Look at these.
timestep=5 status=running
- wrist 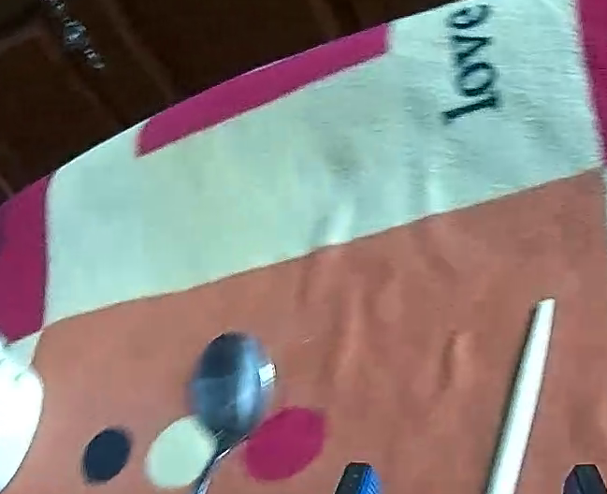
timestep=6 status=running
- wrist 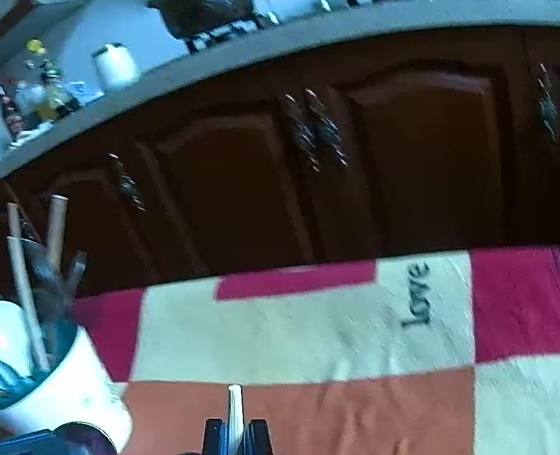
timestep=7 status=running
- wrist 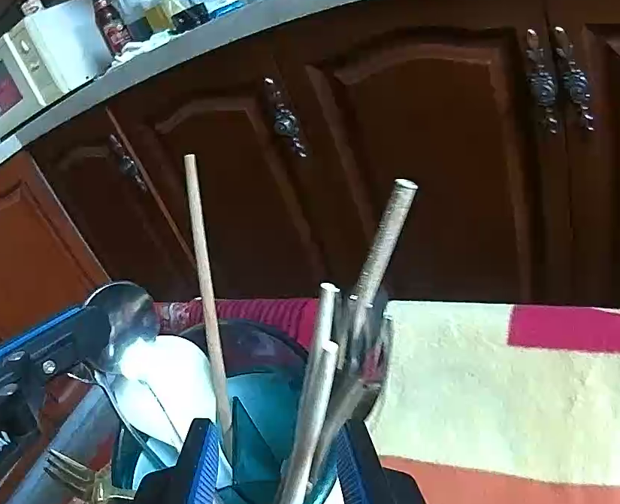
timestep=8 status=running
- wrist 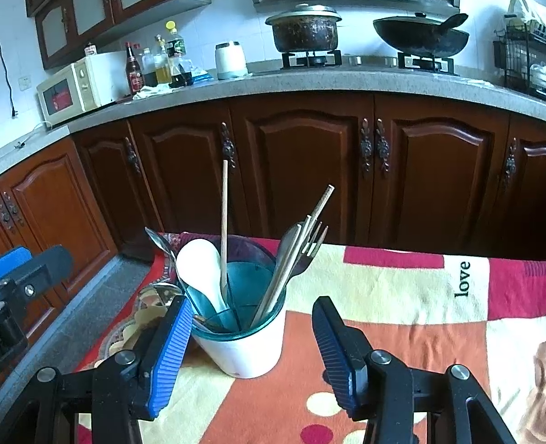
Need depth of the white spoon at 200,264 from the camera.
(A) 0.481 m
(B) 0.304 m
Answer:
(B) 0.304 m
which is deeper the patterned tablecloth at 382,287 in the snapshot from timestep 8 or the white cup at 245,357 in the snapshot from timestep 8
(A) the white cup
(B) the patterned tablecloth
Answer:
(B) the patterned tablecloth
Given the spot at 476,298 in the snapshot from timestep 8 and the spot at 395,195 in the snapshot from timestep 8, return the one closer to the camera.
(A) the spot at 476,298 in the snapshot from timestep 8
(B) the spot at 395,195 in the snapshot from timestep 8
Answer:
(A) the spot at 476,298 in the snapshot from timestep 8
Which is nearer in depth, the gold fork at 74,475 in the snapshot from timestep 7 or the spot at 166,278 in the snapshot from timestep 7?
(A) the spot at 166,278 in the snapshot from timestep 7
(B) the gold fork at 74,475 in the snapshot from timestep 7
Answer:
(B) the gold fork at 74,475 in the snapshot from timestep 7
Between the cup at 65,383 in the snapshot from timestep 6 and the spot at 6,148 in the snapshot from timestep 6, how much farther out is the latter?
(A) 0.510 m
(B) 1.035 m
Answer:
(B) 1.035 m
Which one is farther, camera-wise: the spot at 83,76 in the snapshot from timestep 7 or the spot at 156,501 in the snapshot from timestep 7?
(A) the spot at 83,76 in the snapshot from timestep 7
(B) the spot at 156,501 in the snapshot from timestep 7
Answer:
(A) the spot at 83,76 in the snapshot from timestep 7
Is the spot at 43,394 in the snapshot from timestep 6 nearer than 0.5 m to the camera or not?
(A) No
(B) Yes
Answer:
(B) Yes
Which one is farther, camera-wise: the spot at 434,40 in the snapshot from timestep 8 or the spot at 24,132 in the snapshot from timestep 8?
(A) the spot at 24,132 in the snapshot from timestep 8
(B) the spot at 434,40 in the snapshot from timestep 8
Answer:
(A) the spot at 24,132 in the snapshot from timestep 8
